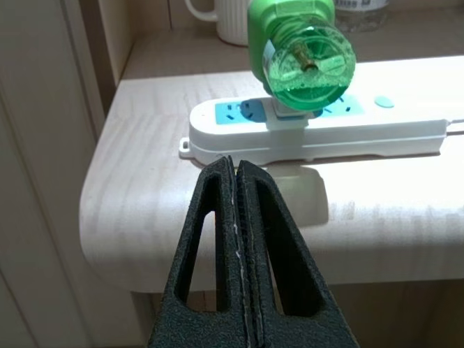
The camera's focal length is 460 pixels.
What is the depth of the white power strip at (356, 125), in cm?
29.1
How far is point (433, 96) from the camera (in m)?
0.36
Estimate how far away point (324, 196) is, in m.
0.28
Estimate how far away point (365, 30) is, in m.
0.49
